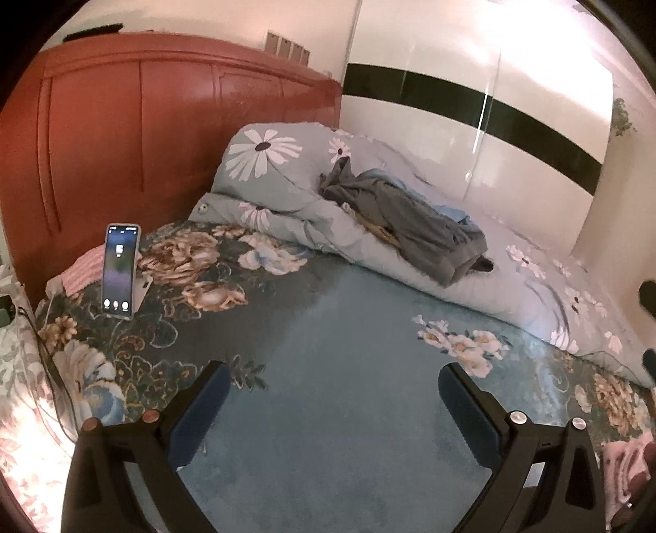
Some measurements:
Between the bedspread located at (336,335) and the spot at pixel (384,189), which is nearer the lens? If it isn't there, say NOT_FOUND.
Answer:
The bedspread located at (336,335)
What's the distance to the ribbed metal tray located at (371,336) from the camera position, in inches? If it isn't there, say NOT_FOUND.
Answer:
NOT_FOUND
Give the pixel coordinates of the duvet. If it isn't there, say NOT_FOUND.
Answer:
(533,282)
